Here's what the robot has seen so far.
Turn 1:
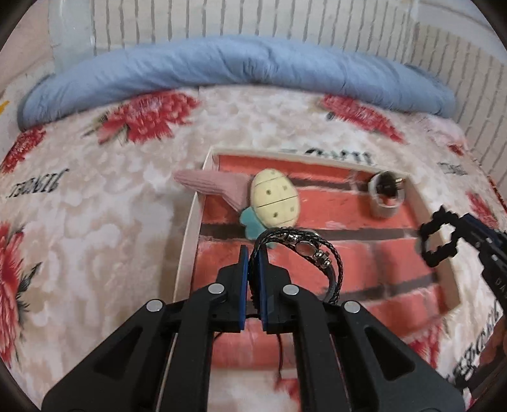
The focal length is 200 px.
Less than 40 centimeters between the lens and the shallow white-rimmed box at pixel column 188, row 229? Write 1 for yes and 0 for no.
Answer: 1
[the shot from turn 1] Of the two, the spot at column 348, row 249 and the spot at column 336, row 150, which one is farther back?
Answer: the spot at column 336, row 150
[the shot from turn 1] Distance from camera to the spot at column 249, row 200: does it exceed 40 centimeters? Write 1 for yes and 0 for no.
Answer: 0
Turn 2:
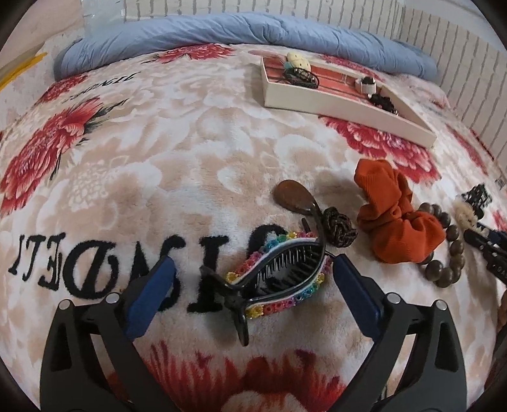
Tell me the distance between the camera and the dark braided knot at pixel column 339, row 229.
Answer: ~11.7 centimeters
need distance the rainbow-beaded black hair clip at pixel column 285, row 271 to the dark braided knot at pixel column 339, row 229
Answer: ~4.6 centimeters
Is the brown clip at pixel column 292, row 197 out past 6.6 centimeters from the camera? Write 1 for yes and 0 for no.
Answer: 1
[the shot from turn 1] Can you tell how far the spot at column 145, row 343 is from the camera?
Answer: ~4.3 centimeters
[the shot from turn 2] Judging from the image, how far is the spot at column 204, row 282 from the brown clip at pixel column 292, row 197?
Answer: ~8.6 centimeters
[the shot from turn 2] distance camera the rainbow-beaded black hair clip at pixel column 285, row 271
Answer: ~10.1 centimeters
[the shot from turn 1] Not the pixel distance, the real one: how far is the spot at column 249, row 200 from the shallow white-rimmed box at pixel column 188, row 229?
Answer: ~6.1 centimeters
